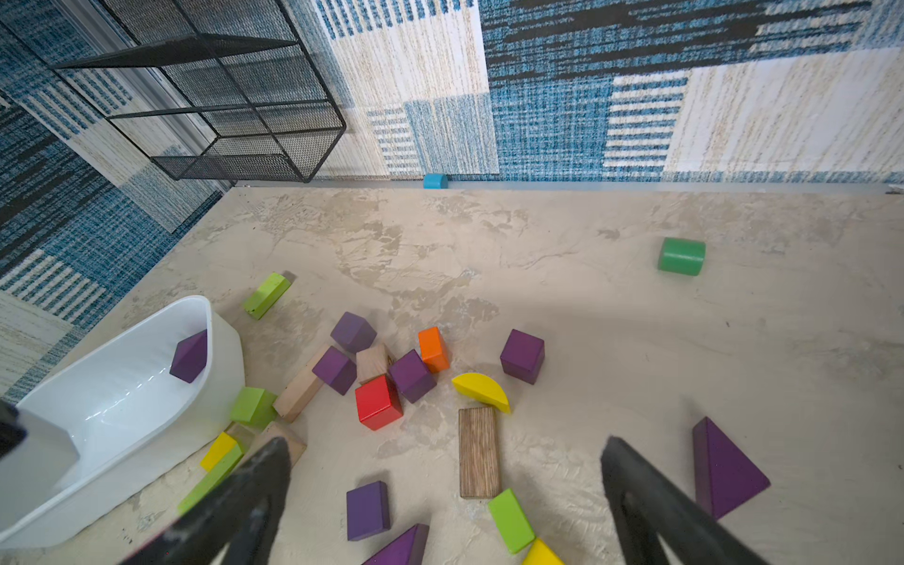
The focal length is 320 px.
If a person described the purple cube located at (x=522, y=356) as being to the left of the red cube located at (x=375, y=395) here, did they make an error?
(a) no
(b) yes
=> (b) yes
A person facing toward the camera: which side of the purple cube located at (x=522, y=356) is the red cube located at (x=375, y=395) on for them, right or left?
(a) right
(b) left
=> (a) right
